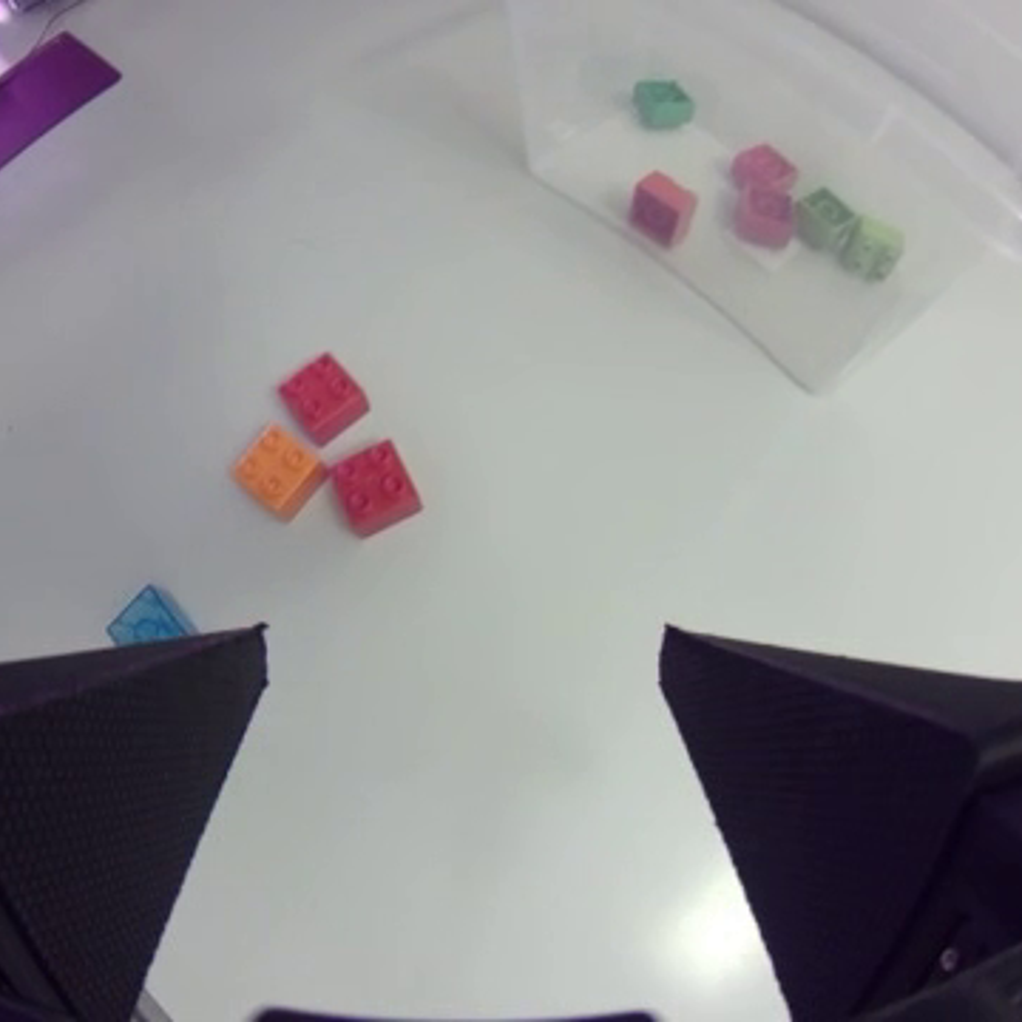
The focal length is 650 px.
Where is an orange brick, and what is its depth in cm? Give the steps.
Position in the image: (279, 469)
Edge pixels: (259, 498), (303, 443)
Size in the image = √((303 − 259)² + (498 − 443)²) = 70 px
Physical size ≈ 3.2 cm
Distance = focal length × physical size ÷ size in the image = 650 × 3.2 ÷ 70 = 29.7 cm
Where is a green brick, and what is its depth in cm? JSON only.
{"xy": [662, 103], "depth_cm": 24.1}
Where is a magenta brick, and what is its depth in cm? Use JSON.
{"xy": [662, 202], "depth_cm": 29.9}
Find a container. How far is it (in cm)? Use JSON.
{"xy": [904, 154], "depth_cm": 15.5}
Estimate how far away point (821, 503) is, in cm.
28.9
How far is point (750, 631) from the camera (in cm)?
26.9
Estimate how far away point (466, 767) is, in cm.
25.3
